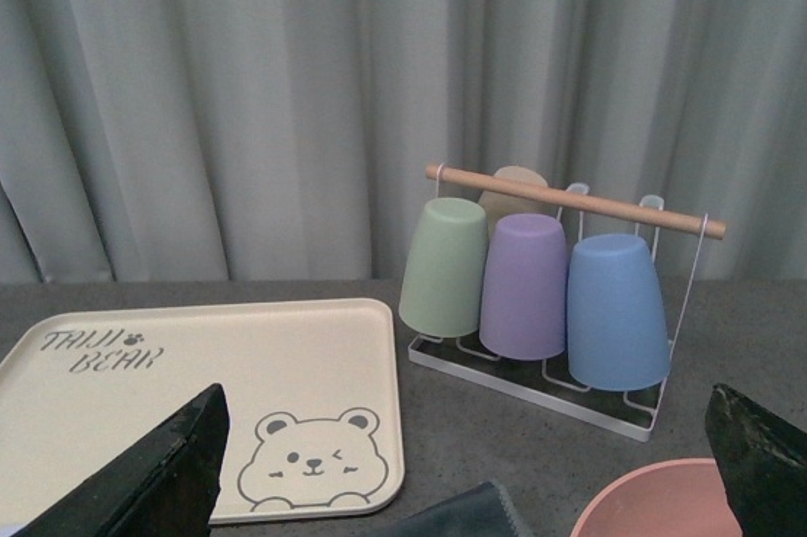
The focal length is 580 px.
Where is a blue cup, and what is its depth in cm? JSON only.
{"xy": [616, 320], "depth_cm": 41.9}
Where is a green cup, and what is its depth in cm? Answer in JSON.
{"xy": [442, 287], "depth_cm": 48.5}
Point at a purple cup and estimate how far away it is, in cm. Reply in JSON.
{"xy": [522, 320], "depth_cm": 45.8}
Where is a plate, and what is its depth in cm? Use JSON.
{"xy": [89, 382], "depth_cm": 54.5}
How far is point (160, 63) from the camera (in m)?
0.557
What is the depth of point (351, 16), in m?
0.565
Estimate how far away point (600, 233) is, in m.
0.498
